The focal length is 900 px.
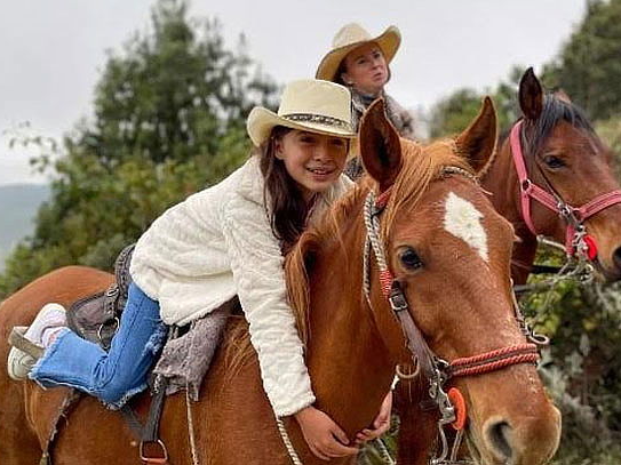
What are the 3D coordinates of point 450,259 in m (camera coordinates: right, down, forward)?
(0.35, 0.07, 2.23)

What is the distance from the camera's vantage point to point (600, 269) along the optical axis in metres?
4.12

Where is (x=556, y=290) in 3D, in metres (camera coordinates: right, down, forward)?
(1.86, 0.44, 6.79)

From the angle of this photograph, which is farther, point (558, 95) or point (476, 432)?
point (558, 95)

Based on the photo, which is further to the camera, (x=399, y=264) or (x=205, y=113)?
(x=205, y=113)

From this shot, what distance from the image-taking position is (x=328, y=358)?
9.01 feet

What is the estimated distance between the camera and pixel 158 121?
22.0 meters

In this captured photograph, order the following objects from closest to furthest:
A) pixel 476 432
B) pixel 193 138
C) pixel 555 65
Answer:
pixel 476 432
pixel 193 138
pixel 555 65

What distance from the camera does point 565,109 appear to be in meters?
4.28

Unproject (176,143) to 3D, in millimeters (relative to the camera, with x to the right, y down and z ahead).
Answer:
(-3195, -2130, 21440)

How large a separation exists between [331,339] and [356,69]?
1967mm

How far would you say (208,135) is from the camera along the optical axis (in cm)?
2091

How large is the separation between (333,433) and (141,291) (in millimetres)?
1017

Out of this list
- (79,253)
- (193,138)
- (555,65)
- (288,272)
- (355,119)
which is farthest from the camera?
(555,65)

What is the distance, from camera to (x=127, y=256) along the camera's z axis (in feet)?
12.3

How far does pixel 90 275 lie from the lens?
15.1 ft

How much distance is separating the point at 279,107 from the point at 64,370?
4.42 feet

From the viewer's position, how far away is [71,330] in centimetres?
376

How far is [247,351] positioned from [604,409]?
5.24 meters

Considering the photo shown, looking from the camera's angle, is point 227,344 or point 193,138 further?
point 193,138

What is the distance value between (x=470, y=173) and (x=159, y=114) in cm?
2023

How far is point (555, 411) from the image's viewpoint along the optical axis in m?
2.07

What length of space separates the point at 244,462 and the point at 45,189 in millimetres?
10418
